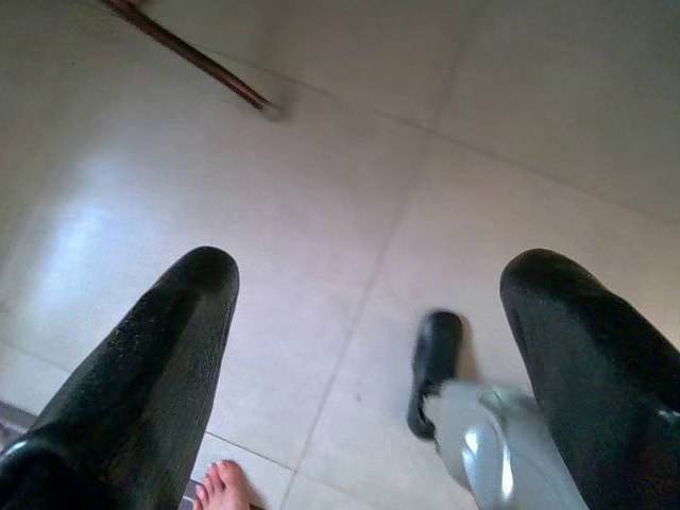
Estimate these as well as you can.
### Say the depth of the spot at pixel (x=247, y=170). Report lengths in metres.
0.693

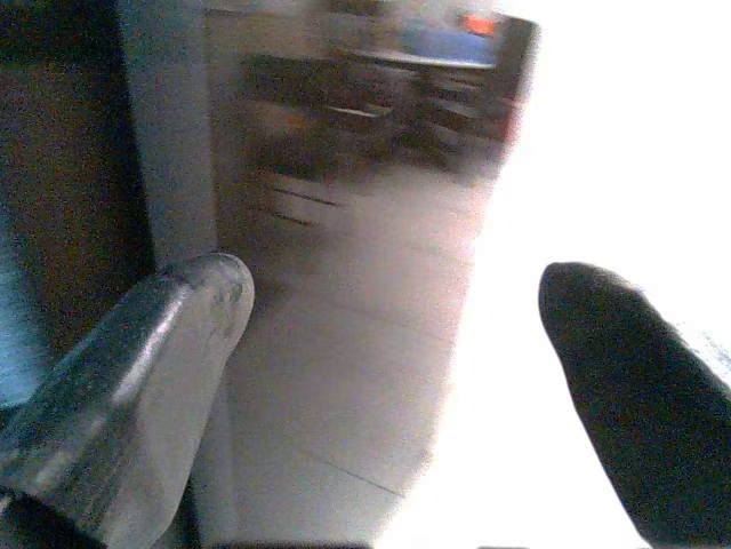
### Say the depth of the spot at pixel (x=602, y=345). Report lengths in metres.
0.081

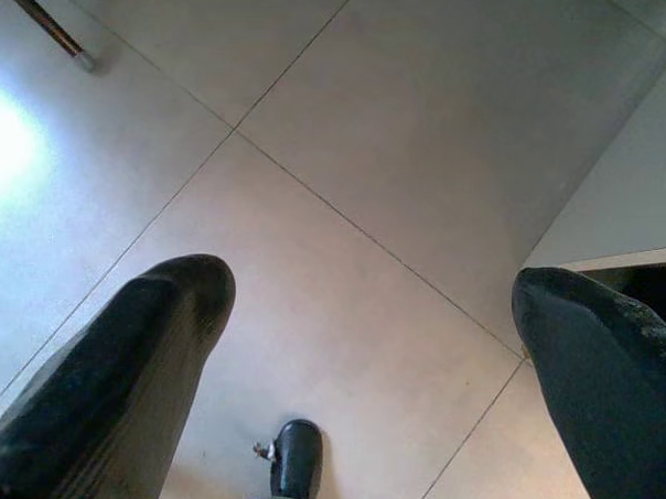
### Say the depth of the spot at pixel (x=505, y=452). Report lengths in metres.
0.667

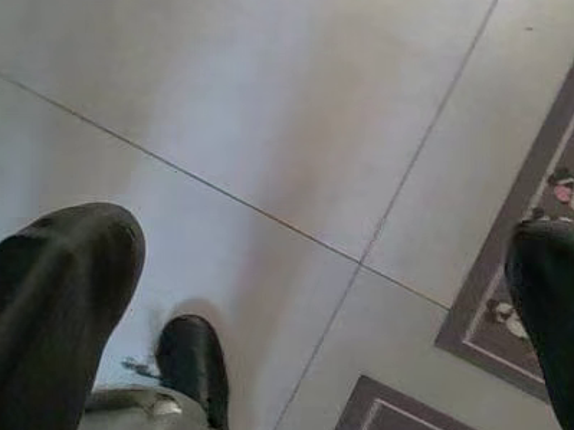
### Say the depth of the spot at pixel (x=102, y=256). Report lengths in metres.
0.086

